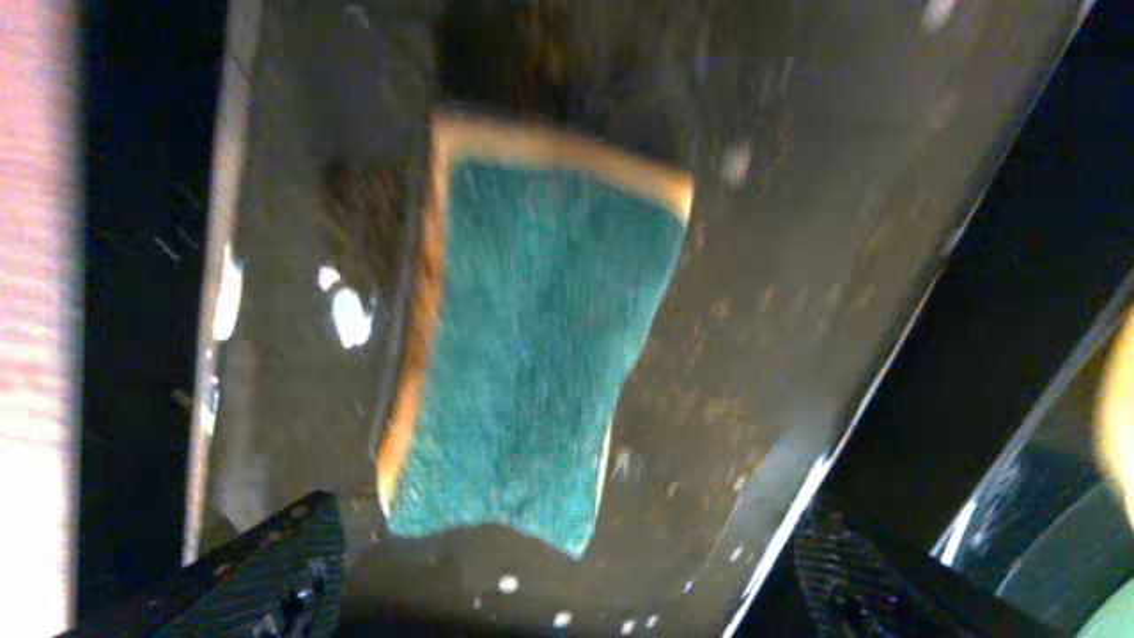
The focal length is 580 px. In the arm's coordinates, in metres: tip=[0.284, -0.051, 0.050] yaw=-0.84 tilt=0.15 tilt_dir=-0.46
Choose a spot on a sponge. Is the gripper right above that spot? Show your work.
Sponge: at (521, 374)
Where the gripper would land: (545, 416)
Offset right in the image ≈ -0.005 m
Offset up in the image ≈ 0.011 m
Image right, in the arm's axes = (cos(yaw), sin(yaw)) = (cos(-0.84), sin(-0.84)) = (0.667, -0.745)
Image up, in the arm's axes = (-sin(yaw), cos(yaw)) = (0.745, 0.667)
Move = offset right × image right + offset up × image up = -0.005 × (0.667, -0.745) + 0.011 × (0.745, 0.667) = (0.005, 0.011) m
Goal = tip + move = (0.284, -0.051) + (0.005, 0.011) = (0.289, -0.040) m
Distance to move = √(0.005² + 0.011²) = 0.012 m
Lined up (within 0.02 m)? 0.012 < 0.02, so yes
